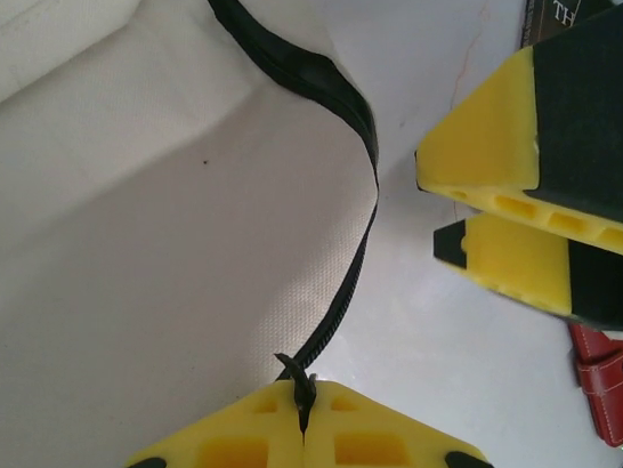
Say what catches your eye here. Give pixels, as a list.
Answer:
- black zipper (357, 106)

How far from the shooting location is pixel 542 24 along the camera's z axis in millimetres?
317

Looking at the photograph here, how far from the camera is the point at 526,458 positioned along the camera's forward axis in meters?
0.278

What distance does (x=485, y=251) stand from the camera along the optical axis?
0.659 ft

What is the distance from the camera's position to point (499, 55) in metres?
0.302

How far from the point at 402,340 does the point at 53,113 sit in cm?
19.6

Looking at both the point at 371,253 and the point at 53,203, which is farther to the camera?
the point at 371,253

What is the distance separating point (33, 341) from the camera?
158mm

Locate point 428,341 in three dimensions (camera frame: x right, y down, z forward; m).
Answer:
(0.065, 0.060, 0.251)

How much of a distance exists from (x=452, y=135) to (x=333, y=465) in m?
0.085

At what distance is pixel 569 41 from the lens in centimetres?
9.9

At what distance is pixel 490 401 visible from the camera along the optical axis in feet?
0.880

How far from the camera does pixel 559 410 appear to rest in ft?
0.971

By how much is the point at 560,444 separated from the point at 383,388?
0.149 metres

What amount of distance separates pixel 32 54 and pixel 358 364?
0.195m

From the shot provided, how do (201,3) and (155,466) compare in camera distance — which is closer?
(155,466)

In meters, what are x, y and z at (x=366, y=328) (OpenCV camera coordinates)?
(0.029, 0.049, 0.234)

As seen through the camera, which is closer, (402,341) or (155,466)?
(155,466)
